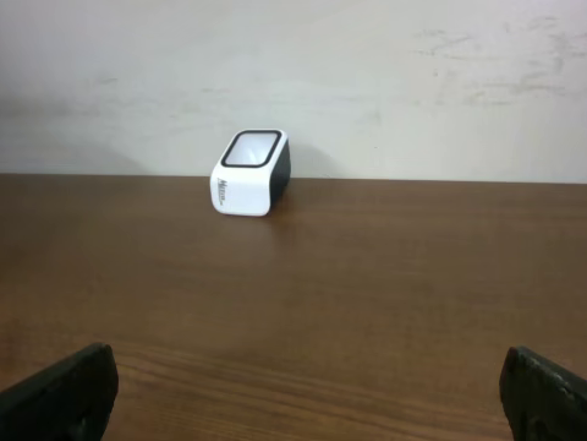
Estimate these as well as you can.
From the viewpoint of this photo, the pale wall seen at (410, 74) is 53.8 cm away.
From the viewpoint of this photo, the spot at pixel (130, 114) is 71.1 cm away.
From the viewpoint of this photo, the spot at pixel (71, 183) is 76.6 cm away.
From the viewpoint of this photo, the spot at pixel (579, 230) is 44.0 cm away.
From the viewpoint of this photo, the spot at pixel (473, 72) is 51.3 cm away.
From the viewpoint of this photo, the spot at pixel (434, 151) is 58.1 cm away.
